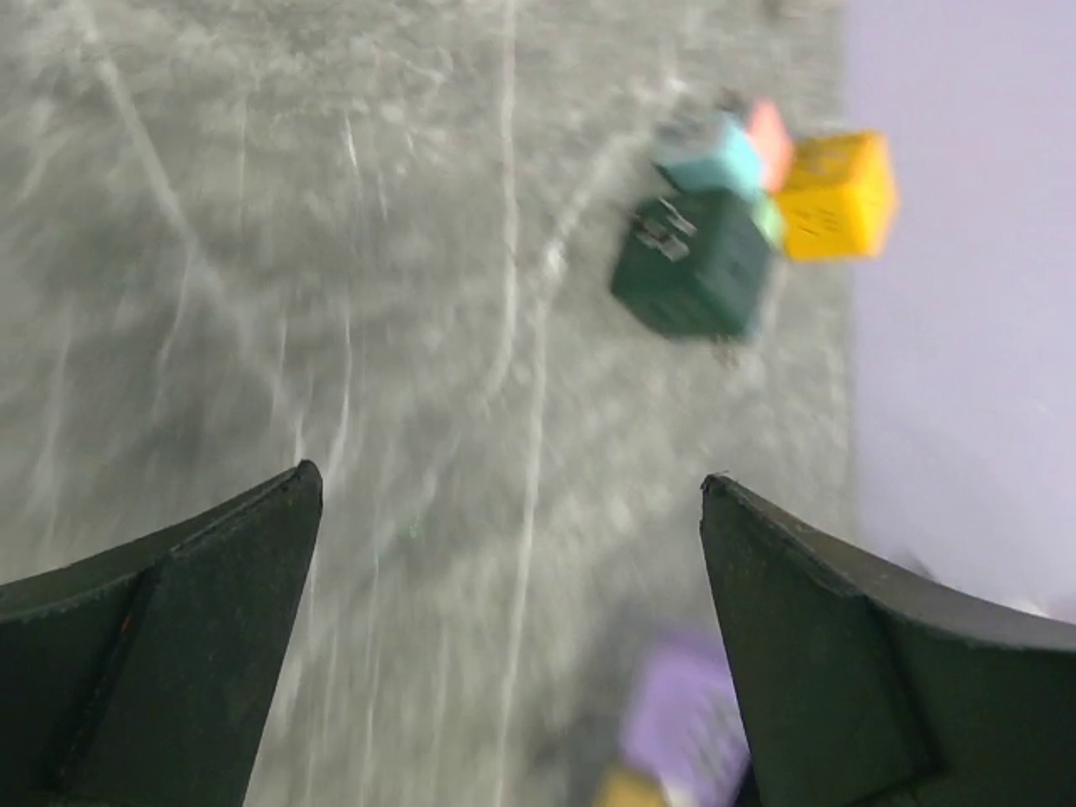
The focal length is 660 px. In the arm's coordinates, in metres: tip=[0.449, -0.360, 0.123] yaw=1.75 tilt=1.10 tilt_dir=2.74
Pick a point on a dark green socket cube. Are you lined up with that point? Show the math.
Dark green socket cube: at (693, 268)
Going straight down, the gripper lands at: (297, 450)
Error right in the image ≈ 0.163 m
Error up in the image ≈ 0.076 m
Image right, in the arm's axes = (cos(yaw), sin(yaw)) = (cos(1.75), sin(1.75)) = (-0.178, 0.984)
Image up, in the arm's axes = (-sin(yaw), cos(yaw)) = (-0.984, -0.178)
Move = error right × image right + error up × image up = 0.163 × (-0.178, 0.984) + 0.076 × (-0.984, -0.178) = (-0.104, 0.147) m
New position = tip + move = (0.449, -0.360) + (-0.104, 0.147) = (0.345, -0.213) m
Length of the move = √((-0.104)² + 0.147²) = 0.180 m
Lined up (within 0.02 m)? 0.180 ≥ 0.02, so no
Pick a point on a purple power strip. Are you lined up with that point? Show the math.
Purple power strip: at (681, 738)
Going straight down, the gripper lands at: (297, 450)
Error right in the image ≈ 0.148 m
Error up in the image ≈ -0.133 m
Image right, in the arm's axes = (cos(yaw), sin(yaw)) = (cos(1.75), sin(1.75)) = (-0.178, 0.984)
Image up, in the arm's axes = (-sin(yaw), cos(yaw)) = (-0.984, -0.178)
Move = error right × image right + error up × image up = 0.148 × (-0.178, 0.984) + (-0.133) × (-0.984, -0.178) = (0.105, 0.169) m
New position = tip + move = (0.449, -0.360) + (0.105, 0.169) = (0.554, -0.191) m
Length of the move = √(0.105² + 0.169²) = 0.199 m
Lined up (within 0.02 m)? 0.199 ≥ 0.02, so no
